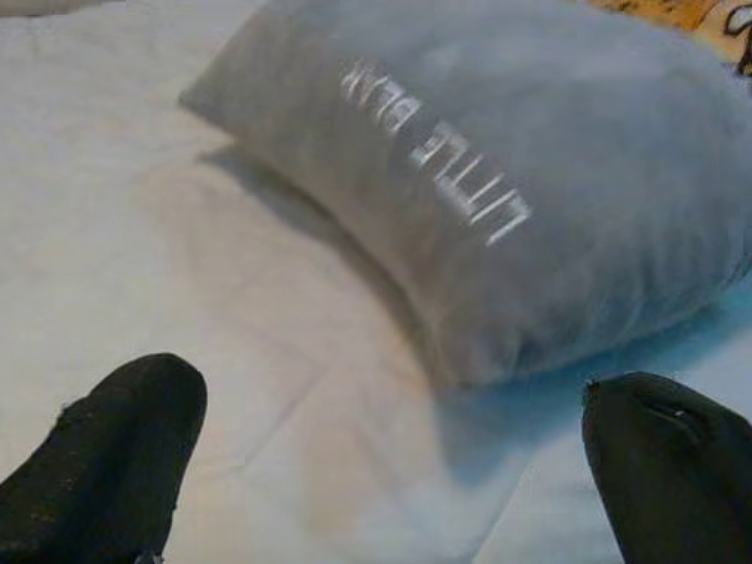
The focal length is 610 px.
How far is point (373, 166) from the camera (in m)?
0.319
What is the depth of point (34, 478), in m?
0.065
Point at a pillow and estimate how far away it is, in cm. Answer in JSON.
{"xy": [518, 153], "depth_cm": 27.0}
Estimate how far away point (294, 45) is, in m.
0.385
